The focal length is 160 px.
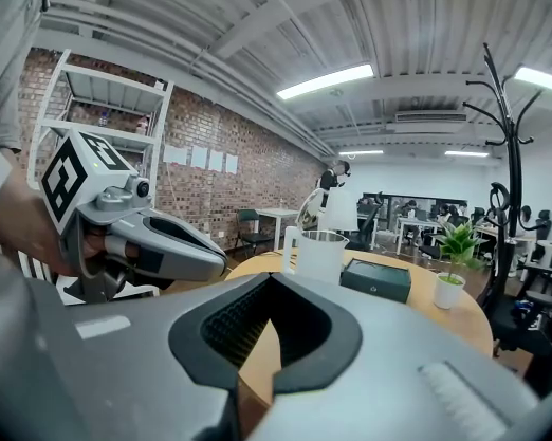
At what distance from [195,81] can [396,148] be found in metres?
5.184

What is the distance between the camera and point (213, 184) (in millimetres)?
2178

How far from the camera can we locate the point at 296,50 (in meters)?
1.336

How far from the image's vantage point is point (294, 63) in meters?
1.597

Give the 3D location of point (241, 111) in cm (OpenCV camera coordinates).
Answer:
(-57.5, -177.8, 224.2)

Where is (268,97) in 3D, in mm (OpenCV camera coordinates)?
(-121, -1854, 2013)

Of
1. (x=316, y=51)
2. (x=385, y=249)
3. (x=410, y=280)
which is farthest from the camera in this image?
(x=385, y=249)

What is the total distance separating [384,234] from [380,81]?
4.177 m

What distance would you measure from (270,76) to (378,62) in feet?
5.287

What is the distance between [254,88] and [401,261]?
8.245 feet

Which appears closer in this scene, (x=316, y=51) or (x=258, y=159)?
(x=316, y=51)

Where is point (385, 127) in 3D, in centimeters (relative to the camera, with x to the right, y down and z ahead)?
(221.8, -178.8, 250.5)

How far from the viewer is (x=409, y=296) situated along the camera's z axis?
0.485 meters

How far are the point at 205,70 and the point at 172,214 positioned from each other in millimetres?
1892

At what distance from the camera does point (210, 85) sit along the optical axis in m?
1.721

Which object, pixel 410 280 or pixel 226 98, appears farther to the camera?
pixel 226 98

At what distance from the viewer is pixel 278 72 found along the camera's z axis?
1.804m

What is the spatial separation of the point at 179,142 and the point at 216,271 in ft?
7.045

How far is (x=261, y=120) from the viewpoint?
262.6 centimetres

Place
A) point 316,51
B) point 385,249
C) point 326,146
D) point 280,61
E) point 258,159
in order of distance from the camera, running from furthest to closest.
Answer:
point 326,146
point 385,249
point 258,159
point 280,61
point 316,51

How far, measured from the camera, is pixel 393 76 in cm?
142.1

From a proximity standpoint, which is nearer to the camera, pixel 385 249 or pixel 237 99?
pixel 237 99

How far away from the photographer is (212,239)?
2.343 metres
